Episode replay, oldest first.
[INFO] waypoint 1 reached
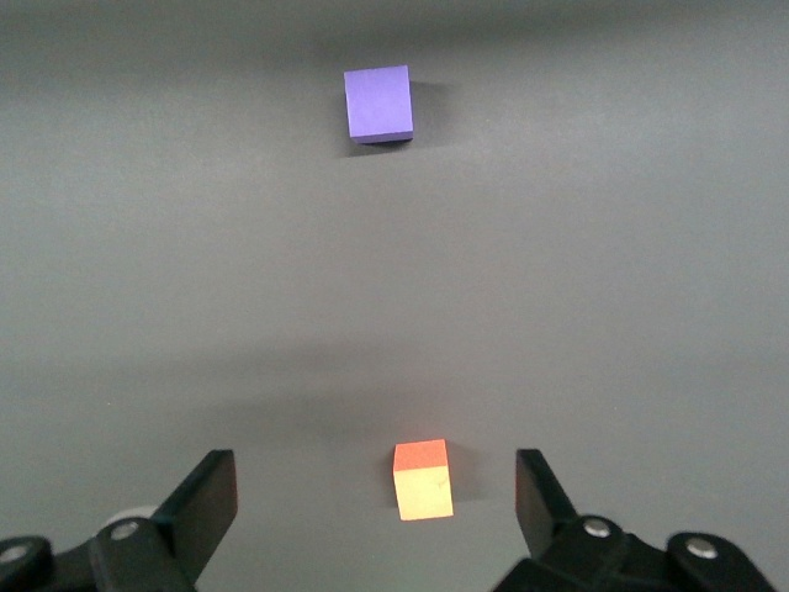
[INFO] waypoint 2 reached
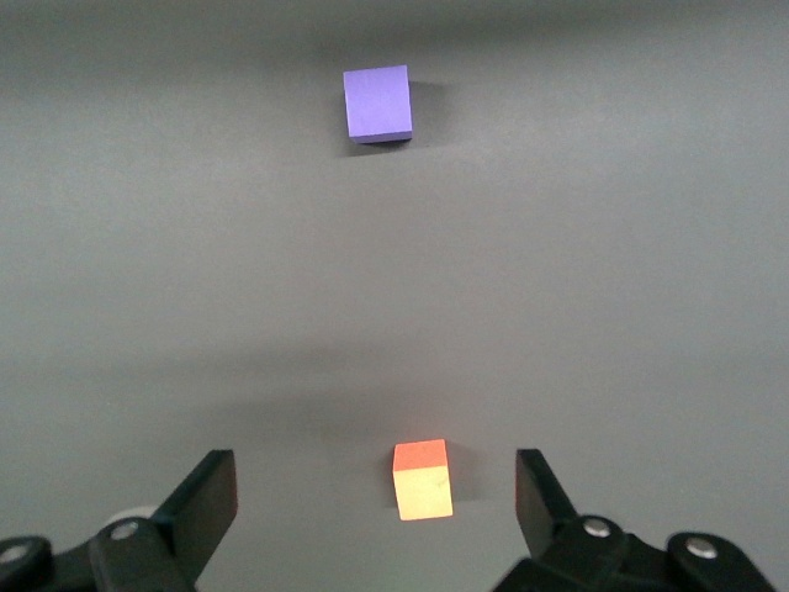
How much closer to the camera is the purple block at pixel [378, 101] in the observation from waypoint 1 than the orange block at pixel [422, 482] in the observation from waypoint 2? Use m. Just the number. 0.09
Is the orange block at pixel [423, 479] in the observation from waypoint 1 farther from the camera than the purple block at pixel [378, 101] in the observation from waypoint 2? yes
